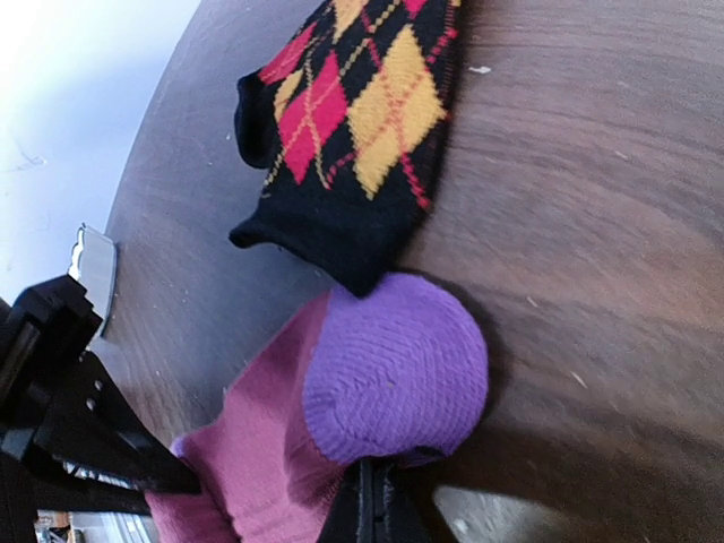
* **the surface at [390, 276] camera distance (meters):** 0.103
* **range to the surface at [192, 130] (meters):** 0.266
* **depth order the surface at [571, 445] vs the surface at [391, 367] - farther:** surface at [391, 367]
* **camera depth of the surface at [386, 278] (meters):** 0.104
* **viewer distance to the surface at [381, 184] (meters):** 0.110
